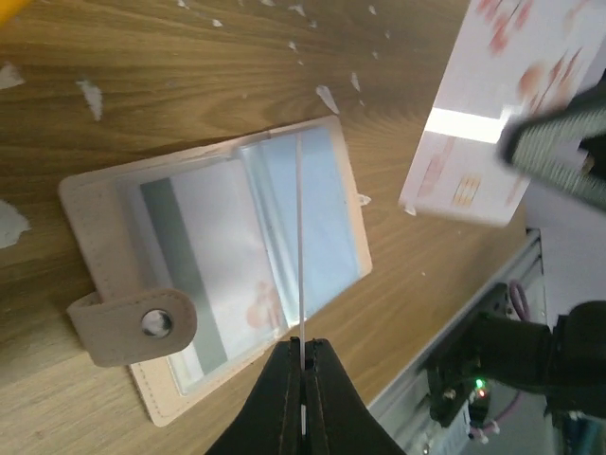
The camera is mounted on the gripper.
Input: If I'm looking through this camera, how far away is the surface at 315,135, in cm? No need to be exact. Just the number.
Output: 21
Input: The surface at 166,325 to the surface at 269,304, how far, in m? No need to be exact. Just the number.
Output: 0.07
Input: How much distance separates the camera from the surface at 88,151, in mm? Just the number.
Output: 135
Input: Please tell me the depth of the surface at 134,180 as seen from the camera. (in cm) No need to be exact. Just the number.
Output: 14
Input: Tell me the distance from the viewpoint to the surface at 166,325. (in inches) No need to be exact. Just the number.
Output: 5
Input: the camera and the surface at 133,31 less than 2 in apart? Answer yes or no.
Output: no
